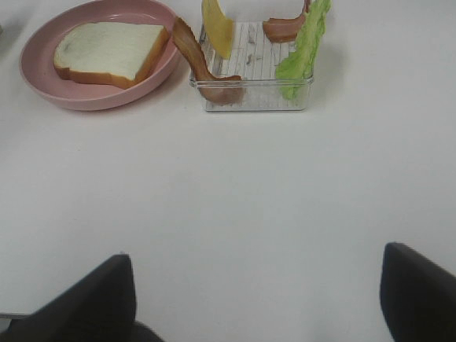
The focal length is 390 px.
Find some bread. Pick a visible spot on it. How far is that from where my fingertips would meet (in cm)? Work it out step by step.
Where the fingertips would meet: pixel (251, 276), depth ≈ 12.0 cm
Bread: pixel (117, 54), depth ≈ 48.5 cm
Ahead = object depth - fingertip depth = 48.5 - 12.0 = 36.5 cm
Right of the fingertips ≈ -16.4 cm
Down from the fingertips ≈ -17.8 cm
Total distance = sqrt(ahead^2 + right^2 + down^2) = sqrt(36.5^2 + (-16.4)^2 + (-17.8)^2) = 43.8 cm
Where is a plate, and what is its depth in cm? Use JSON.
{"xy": [66, 93], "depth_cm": 47.6}
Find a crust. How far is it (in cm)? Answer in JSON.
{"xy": [83, 78], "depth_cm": 47.7}
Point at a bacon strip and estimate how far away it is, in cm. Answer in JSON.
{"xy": [281, 31], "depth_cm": 51.4}
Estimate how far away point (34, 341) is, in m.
0.074
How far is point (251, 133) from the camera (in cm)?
42.5
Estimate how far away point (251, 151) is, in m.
0.411
